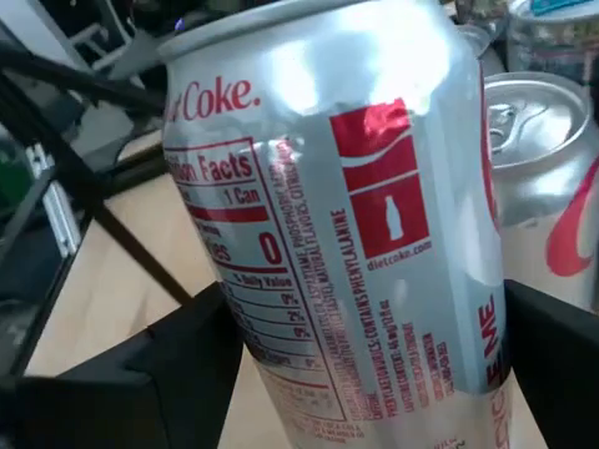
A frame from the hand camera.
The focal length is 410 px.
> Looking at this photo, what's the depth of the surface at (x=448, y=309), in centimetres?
7.0
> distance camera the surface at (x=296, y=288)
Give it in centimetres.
6.9
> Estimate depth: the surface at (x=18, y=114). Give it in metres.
0.541
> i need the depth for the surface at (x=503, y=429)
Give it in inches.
3.5
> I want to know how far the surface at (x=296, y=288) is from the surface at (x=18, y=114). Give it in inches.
23.9
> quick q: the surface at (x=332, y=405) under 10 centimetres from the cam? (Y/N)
Y.
